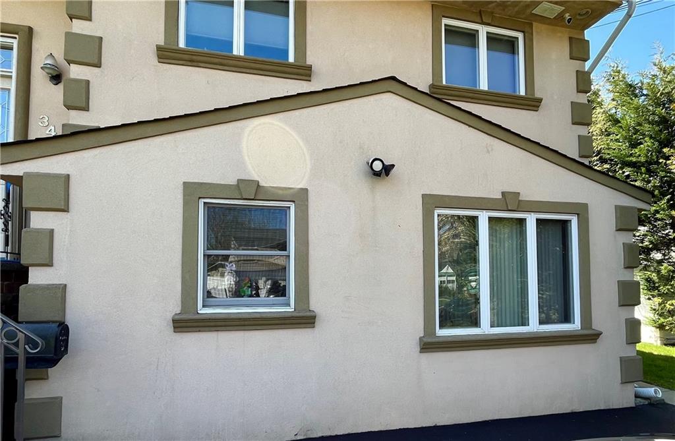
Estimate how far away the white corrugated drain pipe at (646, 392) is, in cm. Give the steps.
Opposite edges: (634, 392), (662, 393)
True size ≈ 38.6 cm
Apparent size = √((662 − 634)² + (393 − 392)²) = 28 px
Focal length ≈ 450 px
Distance = focal length × true size / apparent size = 450 × 38.6 / 28 = 620.4 cm
